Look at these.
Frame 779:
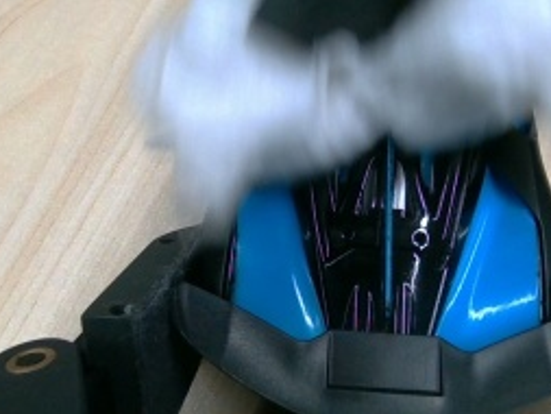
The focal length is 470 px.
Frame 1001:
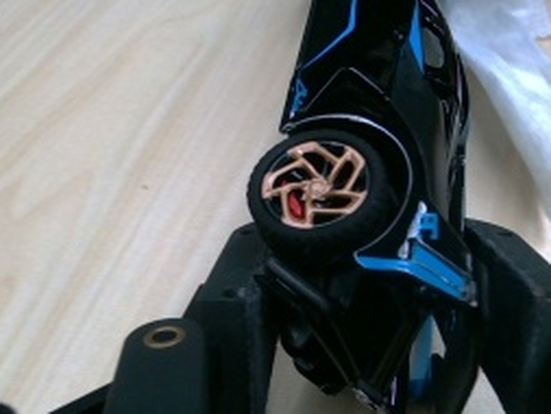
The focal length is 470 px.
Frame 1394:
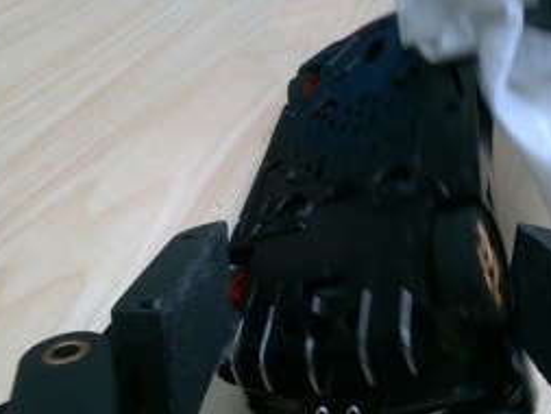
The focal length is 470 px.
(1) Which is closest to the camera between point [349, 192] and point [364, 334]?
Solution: point [364, 334]
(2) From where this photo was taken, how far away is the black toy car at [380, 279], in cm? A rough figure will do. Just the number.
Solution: 8
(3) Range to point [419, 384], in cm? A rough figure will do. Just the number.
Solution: 7
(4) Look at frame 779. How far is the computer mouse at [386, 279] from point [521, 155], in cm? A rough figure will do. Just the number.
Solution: 3
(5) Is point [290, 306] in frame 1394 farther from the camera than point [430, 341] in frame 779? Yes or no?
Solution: Yes.
